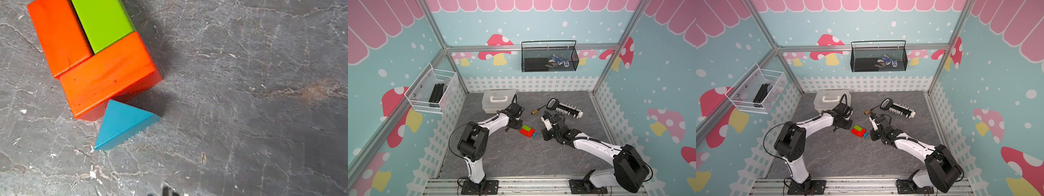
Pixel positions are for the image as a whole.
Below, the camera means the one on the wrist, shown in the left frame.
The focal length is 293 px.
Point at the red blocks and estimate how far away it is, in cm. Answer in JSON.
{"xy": [60, 30], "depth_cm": 20.5}
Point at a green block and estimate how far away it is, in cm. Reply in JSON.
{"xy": [99, 7], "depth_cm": 20.4}
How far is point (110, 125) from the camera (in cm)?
18.0
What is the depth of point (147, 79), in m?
0.193
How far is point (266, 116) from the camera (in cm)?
19.1
